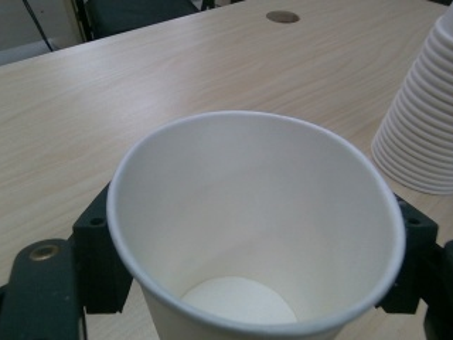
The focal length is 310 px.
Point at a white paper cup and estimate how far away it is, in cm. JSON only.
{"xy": [255, 218], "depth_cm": 10.7}
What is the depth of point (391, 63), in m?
0.357
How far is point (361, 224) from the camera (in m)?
0.077
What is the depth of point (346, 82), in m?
0.325
